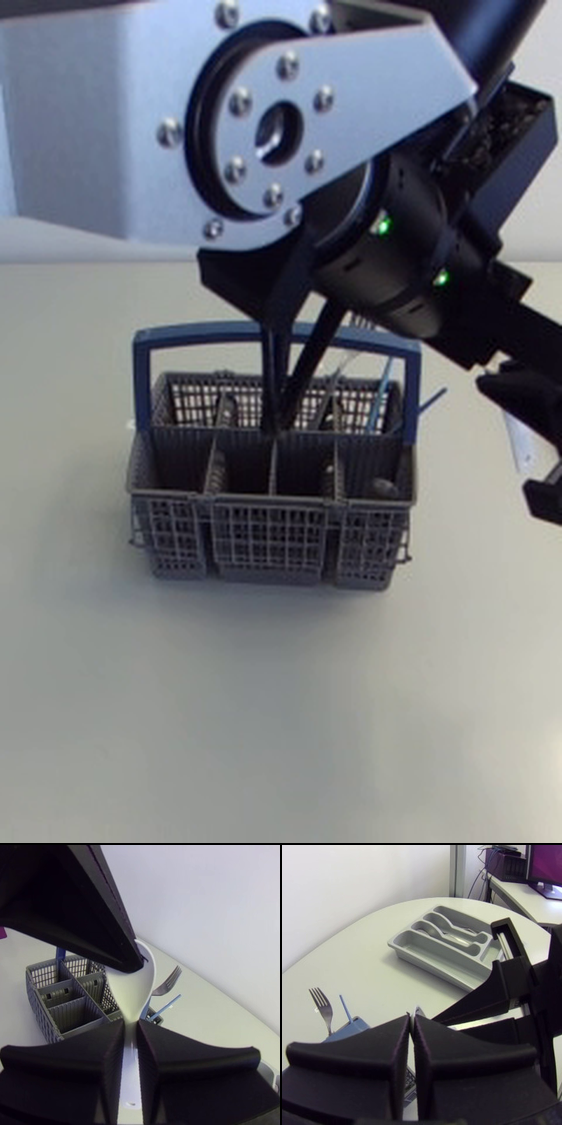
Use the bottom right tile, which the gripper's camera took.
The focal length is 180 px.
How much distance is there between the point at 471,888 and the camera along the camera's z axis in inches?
46.52

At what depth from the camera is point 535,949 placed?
0.54m

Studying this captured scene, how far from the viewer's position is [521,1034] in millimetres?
99

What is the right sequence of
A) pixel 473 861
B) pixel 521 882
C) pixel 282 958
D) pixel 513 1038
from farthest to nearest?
pixel 473 861 > pixel 521 882 > pixel 282 958 > pixel 513 1038

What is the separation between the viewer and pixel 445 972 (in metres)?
0.42

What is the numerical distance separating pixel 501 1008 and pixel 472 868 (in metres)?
1.35

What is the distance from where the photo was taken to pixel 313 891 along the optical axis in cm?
46.7

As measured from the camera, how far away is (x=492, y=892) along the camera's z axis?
121.4 centimetres

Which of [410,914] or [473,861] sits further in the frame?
[473,861]

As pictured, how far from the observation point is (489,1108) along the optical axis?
3.2 cm

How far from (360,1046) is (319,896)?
25.80 inches

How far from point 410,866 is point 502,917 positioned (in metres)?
0.52

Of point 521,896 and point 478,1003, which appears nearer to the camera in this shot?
point 478,1003

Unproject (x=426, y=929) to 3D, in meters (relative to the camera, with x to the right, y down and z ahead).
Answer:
(0.015, -0.181, 0.557)

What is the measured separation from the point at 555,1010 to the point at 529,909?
88.3cm

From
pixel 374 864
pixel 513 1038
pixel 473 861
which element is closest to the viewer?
pixel 513 1038

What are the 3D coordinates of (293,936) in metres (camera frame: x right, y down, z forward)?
(-0.461, -0.167, 0.493)

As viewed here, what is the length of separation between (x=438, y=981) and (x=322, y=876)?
1.763 feet

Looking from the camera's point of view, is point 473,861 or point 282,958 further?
point 473,861

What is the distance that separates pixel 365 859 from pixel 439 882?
582mm

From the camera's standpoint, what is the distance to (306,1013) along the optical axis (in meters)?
0.41

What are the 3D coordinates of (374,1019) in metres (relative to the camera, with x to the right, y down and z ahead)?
(-0.112, 0.083, 0.401)

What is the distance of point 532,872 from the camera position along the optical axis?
0.72 metres
